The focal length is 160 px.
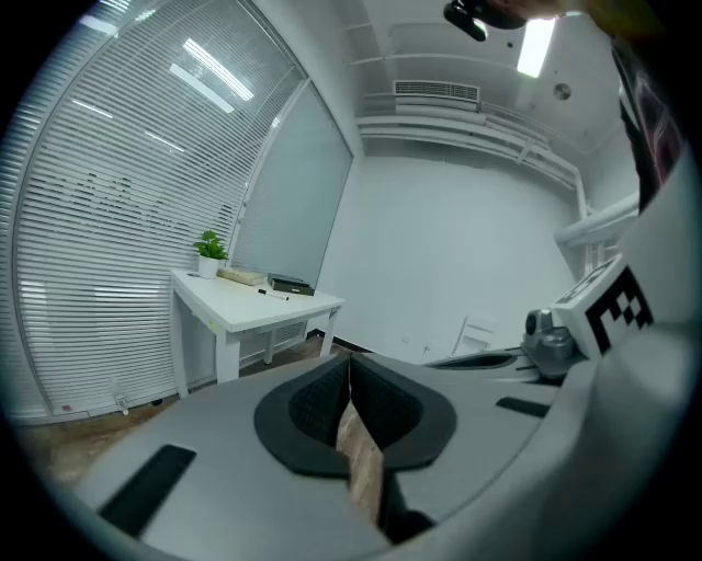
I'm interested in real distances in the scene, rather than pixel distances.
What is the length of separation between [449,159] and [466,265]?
1438mm

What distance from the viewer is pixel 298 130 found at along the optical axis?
39.10 inches

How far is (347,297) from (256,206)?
133.8cm

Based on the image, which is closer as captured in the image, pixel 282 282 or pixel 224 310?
pixel 224 310

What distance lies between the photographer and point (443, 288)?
1.670 metres

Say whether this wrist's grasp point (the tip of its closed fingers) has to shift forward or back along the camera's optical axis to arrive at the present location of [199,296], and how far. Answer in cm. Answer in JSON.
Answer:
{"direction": "forward", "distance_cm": 30.1}

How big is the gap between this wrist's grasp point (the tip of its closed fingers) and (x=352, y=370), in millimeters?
15

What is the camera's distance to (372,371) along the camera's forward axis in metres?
0.081

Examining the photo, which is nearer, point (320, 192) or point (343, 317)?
point (320, 192)

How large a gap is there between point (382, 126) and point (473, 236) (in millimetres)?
1732

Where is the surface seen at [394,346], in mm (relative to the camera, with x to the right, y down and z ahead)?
(494, 786, 1763)

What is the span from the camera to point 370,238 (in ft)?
6.250

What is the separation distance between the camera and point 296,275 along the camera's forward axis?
151.0cm

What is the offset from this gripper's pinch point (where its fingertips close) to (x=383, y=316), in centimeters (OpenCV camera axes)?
(36.0, 38.1, 170.8)

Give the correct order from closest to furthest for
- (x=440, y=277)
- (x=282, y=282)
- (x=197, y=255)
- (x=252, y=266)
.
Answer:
(x=197, y=255) < (x=282, y=282) < (x=252, y=266) < (x=440, y=277)

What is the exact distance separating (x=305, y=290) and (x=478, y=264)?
183.0 centimetres

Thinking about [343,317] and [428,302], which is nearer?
[428,302]

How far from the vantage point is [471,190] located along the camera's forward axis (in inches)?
64.28

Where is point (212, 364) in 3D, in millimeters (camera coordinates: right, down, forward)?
(-908, 570, 822)

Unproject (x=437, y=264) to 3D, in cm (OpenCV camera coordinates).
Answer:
(95.4, -14.6, 170.3)

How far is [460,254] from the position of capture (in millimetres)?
1642

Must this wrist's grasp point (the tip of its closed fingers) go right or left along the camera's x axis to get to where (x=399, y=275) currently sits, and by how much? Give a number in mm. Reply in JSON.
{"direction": "right", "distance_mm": 539}

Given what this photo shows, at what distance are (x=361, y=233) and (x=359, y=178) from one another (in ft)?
2.640

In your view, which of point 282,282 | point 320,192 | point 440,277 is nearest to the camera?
point 282,282

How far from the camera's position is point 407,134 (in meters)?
1.531

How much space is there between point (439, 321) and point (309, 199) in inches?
71.38

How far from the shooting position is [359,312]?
6.177ft
